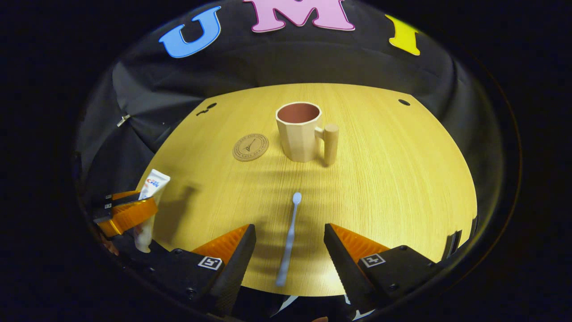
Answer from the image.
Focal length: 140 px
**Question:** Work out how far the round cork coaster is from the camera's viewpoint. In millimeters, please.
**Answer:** 329 millimeters.

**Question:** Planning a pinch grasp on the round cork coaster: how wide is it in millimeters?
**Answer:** 90 millimeters.

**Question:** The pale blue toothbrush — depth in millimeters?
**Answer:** 196 millimeters.

